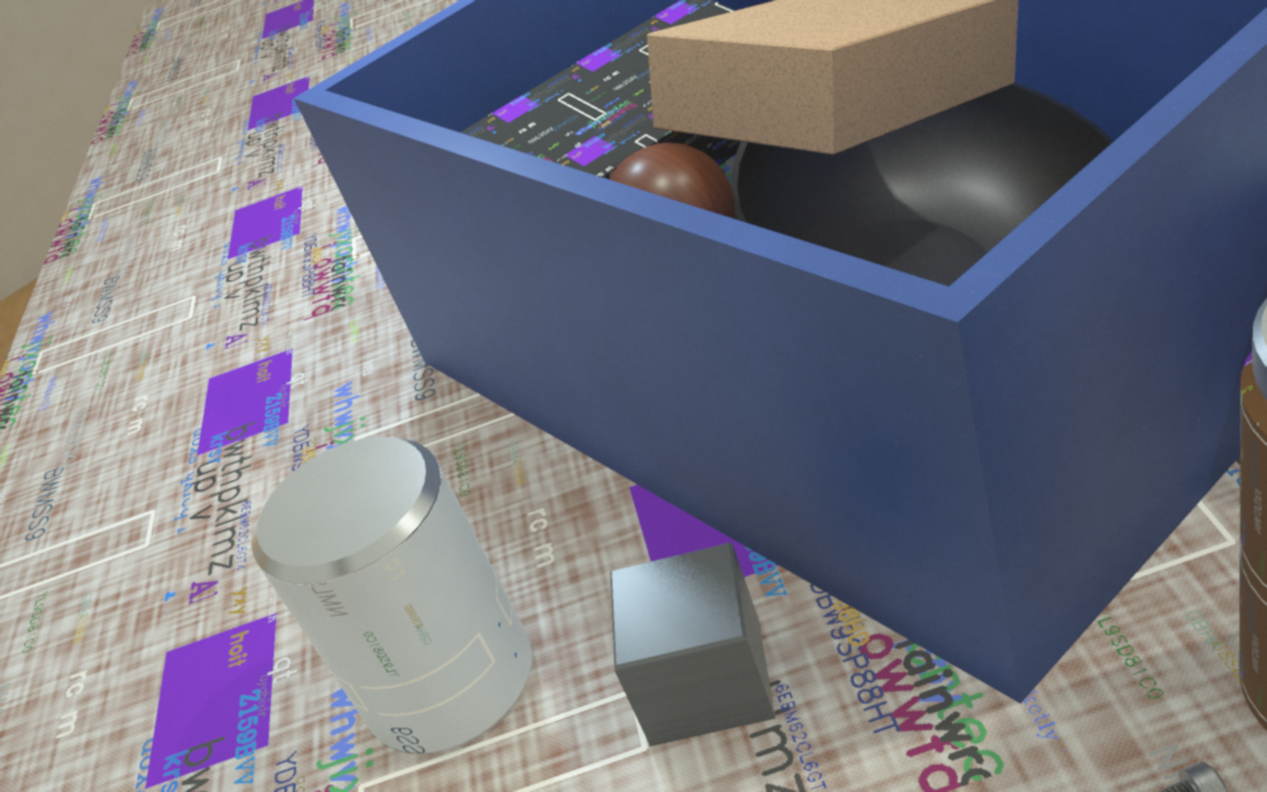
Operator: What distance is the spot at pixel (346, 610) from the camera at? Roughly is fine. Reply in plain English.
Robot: Looks like 0.44 m.
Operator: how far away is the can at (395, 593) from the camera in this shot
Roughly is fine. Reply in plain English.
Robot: 0.45 m.
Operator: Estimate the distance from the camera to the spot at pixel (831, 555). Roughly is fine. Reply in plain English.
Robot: About 0.48 m.
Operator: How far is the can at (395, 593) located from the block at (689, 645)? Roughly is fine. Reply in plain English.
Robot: Approximately 0.11 m.
